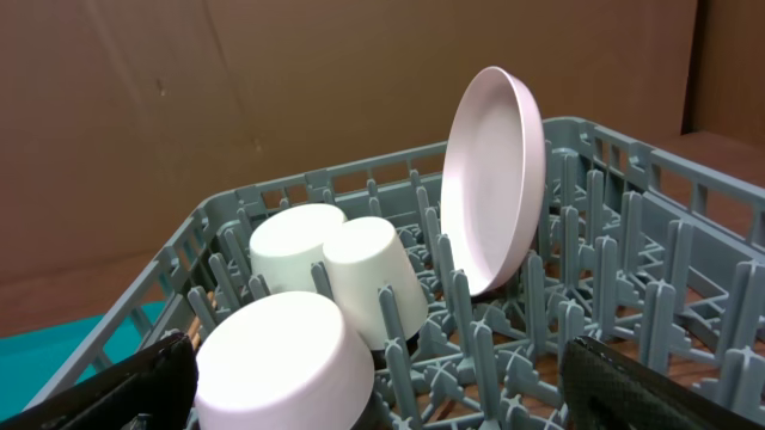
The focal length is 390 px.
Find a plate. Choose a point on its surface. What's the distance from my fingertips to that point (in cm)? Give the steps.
Where the fingertips would meet: pixel (378, 355), depth ≈ 9.5 cm
Plate: pixel (493, 185), depth ≈ 33.9 cm
Forward = object depth - fingertip depth = 33.9 - 9.5 = 24.4 cm
Right of the fingertips ≈ 10.0 cm
Down from the fingertips ≈ -5.9 cm
Distance = √(forward² + right² + down²) = √(24.4² + 10.0² + (-5.9)²) = 27.0 cm
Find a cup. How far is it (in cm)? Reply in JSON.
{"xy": [367, 263], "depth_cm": 26.8}
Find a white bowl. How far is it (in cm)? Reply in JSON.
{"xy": [285, 366], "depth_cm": 21.6}
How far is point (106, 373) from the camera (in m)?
0.070
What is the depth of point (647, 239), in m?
0.365
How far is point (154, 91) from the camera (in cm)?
53.9
